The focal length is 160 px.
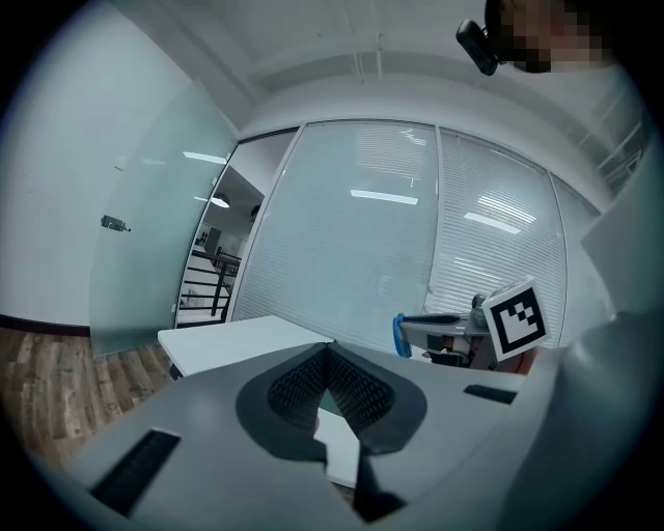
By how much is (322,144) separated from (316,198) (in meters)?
0.55

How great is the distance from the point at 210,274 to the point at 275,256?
6.349 feet

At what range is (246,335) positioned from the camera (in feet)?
1.73

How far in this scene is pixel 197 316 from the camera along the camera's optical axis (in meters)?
1.80

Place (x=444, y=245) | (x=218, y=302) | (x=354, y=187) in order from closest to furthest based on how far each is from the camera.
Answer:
(x=444, y=245), (x=354, y=187), (x=218, y=302)

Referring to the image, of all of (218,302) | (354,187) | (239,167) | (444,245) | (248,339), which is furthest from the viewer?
(218,302)

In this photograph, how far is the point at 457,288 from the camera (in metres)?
0.69

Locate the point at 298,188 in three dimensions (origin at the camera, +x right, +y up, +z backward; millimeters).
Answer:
(-244, 562, -1047)

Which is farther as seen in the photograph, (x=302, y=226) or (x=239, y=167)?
(x=239, y=167)

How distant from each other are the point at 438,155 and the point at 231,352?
60.02 inches

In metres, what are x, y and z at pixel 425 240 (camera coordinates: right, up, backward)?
(0.512, 0.142, -0.775)

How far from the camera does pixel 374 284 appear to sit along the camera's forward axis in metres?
0.81

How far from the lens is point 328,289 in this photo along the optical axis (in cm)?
86.1

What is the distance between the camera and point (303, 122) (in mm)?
1201

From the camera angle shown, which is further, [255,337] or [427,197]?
[427,197]

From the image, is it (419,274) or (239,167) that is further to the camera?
(239,167)

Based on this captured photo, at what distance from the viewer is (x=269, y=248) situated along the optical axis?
100.7cm

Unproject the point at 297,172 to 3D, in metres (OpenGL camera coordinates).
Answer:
(-0.267, 0.717, -1.081)

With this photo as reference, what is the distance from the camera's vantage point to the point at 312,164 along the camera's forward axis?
1065mm

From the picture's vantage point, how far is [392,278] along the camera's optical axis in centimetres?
78.7

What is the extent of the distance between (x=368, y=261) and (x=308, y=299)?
1.306 feet

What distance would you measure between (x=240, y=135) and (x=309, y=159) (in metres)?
1.34

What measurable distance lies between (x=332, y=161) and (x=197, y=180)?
56.86 inches
